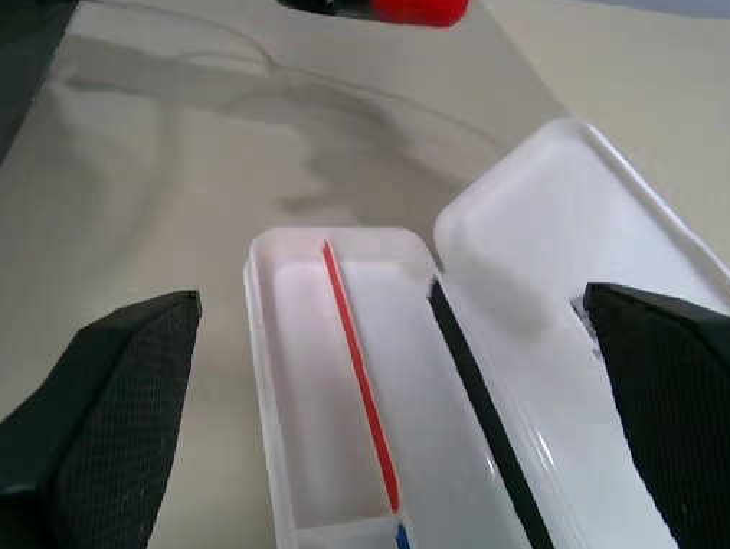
For this photo, is the spot at pixel 366,264 or the spot at pixel 638,208 closer to the camera?
=> the spot at pixel 638,208
For this photo, is the spot at pixel 444,466 or the spot at pixel 269,250 closer to the camera?
=> the spot at pixel 444,466
How far is the spot at pixel 660,401 from where the picture was taken?
=> ~8.1 cm
Looking at this photo, what's the depth of the spot at pixel 383,427?
=> ~21.7 cm
Give the depth of the spot at pixel 157,479 relative to the camera.
=> ~7.9 cm
Estimate, in the real 3D scene, the distance from the spot at pixel 660,401 to the spot at pixel 269,250.
=> ~21.4 cm
